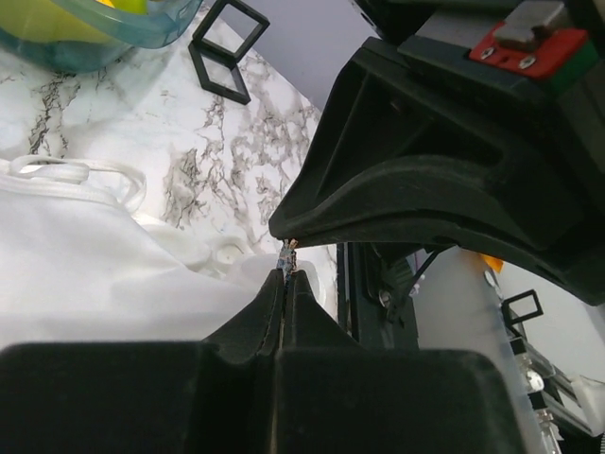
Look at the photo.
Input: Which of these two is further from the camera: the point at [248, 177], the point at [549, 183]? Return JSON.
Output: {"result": "point at [248, 177]"}
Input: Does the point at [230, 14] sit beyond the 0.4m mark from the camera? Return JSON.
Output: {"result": true}
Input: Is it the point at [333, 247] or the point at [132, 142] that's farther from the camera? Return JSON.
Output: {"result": "point at [333, 247]"}
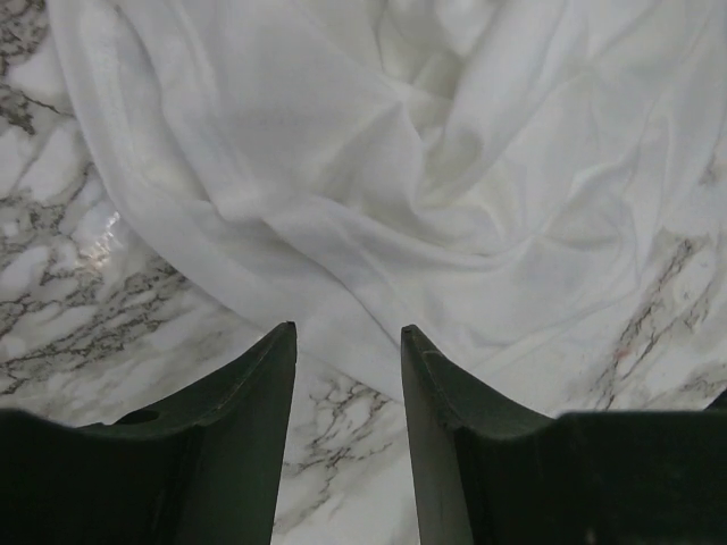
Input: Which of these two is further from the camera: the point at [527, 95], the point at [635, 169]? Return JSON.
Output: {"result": "point at [635, 169]"}
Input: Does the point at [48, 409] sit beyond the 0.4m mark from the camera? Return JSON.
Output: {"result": false}
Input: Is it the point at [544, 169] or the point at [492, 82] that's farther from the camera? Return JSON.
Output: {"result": "point at [544, 169]"}
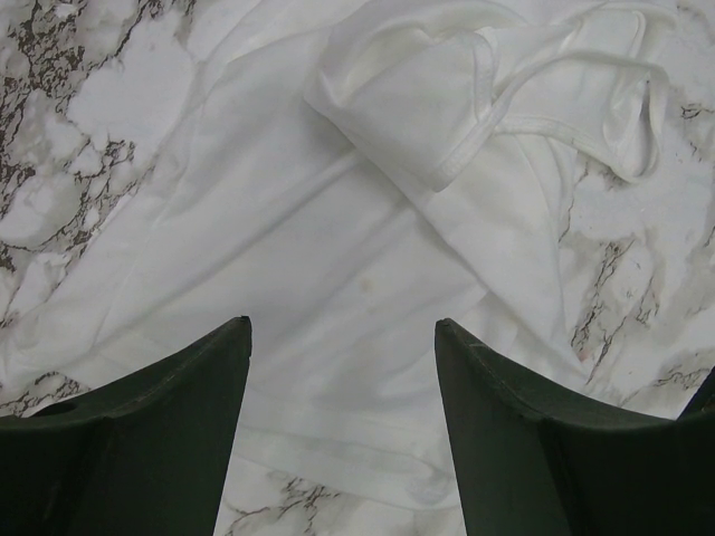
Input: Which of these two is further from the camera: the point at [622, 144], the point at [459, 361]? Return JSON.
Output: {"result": "point at [622, 144]"}
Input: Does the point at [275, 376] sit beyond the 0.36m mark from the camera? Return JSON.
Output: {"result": false}
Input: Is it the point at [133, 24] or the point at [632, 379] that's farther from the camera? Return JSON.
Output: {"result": "point at [632, 379]"}
